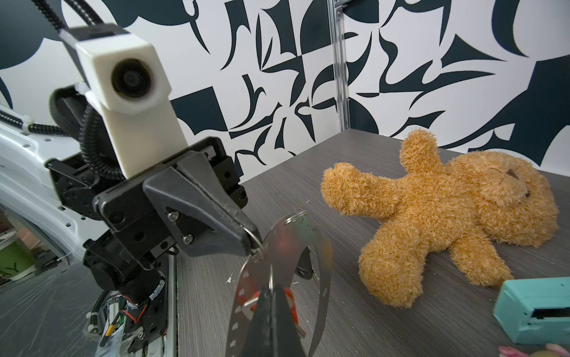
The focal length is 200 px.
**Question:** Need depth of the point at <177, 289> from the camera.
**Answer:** That's 15.5 in.

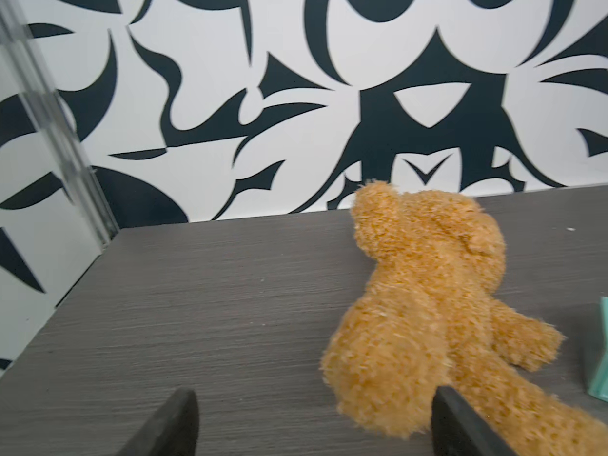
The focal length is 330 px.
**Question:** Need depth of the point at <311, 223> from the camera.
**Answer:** That's 21.7 in.

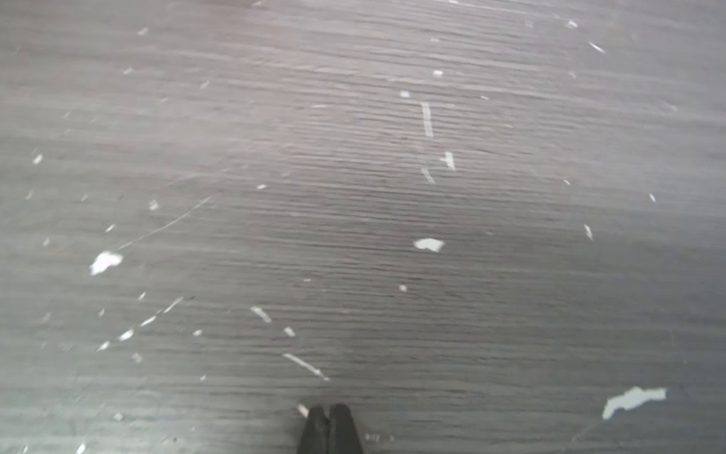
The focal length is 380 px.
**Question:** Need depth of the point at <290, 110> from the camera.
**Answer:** That's 6.7 in.

